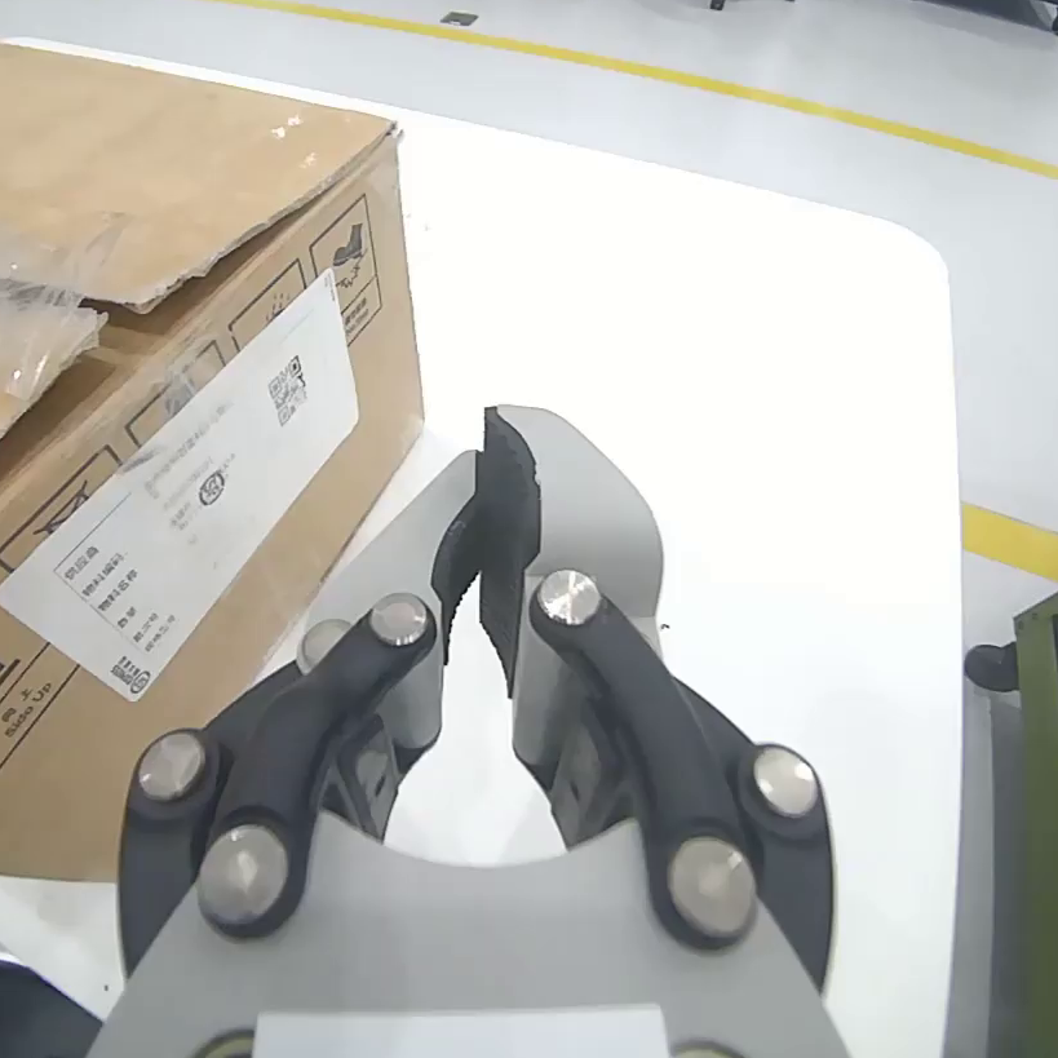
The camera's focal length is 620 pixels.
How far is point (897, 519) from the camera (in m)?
0.31
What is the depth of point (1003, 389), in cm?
121.8
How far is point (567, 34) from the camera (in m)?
2.13
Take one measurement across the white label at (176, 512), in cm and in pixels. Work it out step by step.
Actual size ≈ 13.0 cm
Endpoints: (62, 650), (340, 316)
Apparent size = √((340 - 62)² + (650 - 316)²) = 435 px
